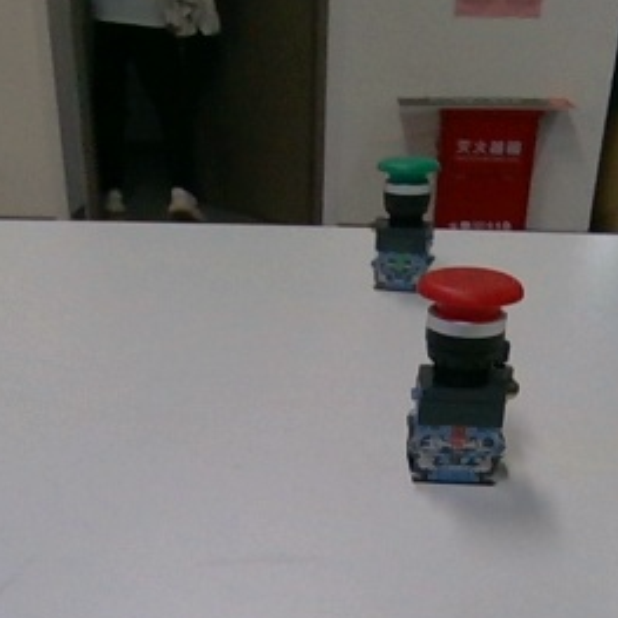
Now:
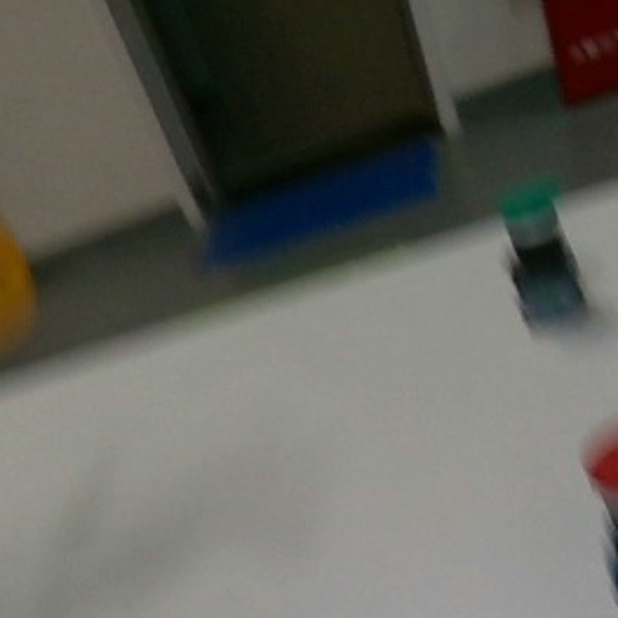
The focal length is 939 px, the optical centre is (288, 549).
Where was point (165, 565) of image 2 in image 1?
out of view
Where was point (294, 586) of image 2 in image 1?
[90, 395]
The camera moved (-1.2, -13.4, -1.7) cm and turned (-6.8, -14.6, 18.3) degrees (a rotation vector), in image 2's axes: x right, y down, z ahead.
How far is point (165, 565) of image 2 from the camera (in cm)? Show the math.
Match in image 1: out of view, so can't triangulate
Depth: about 54.9 cm
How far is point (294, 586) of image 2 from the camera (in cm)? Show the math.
Match in image 1: (90, 395)
Lens distortion: small
With the camera's turn undone = (90, 395) rotated by (6.8, 14.6, -18.3) degrees = (271, 318)
Shift in y = 318 - 586 = -268 px
Pixels from centre = 318 - 549 = -231 px
Depth = (focal length * move down - pixels from centre * move ahead) / shift = (939 * (-13.4) - (-231) * (-1.7)) / (-268) = (-12582.6 - 392.7) / (-268) = -12975.3 / (-268) = 48.4 cm
